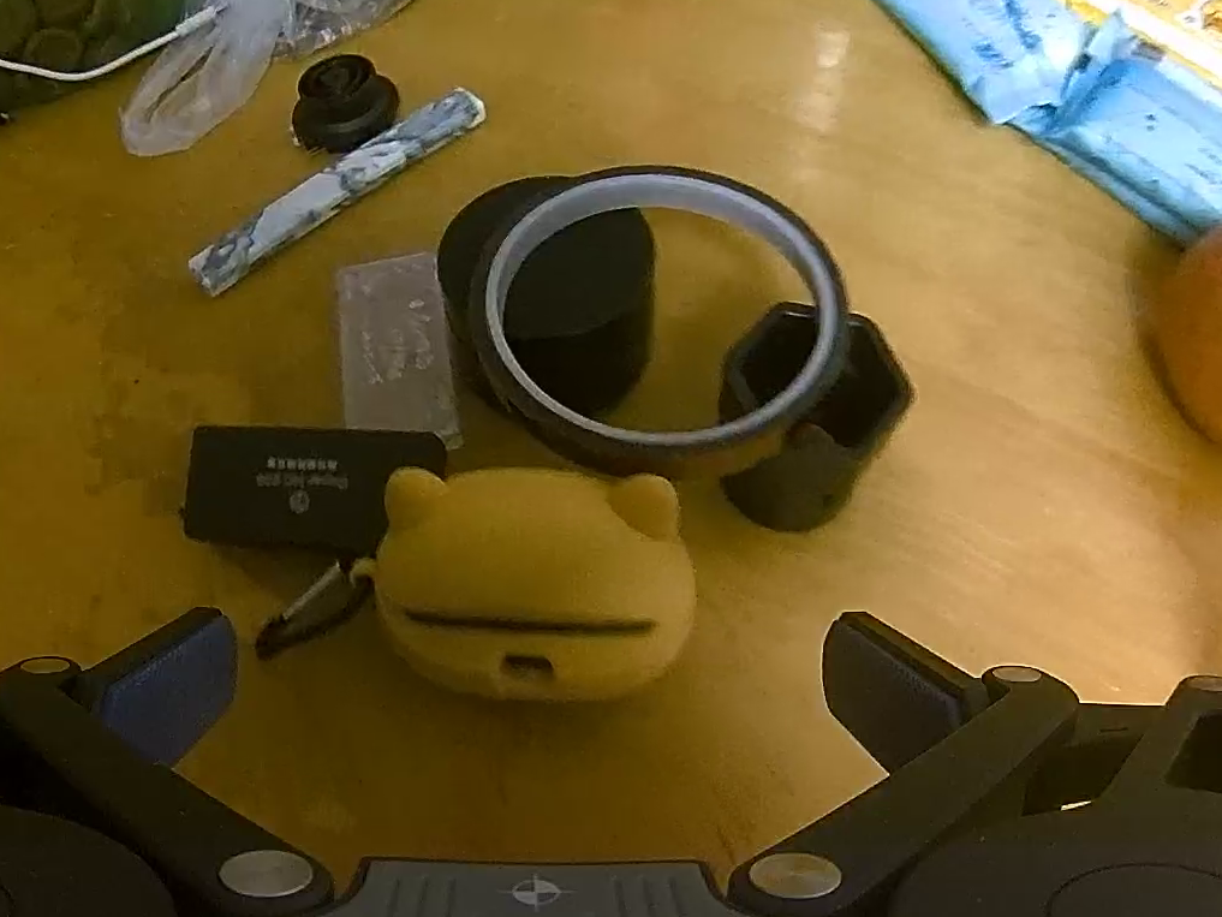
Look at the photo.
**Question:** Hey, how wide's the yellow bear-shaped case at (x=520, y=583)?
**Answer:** around 6.9 cm

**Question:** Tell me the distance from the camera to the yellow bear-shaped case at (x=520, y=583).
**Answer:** around 18.2 cm

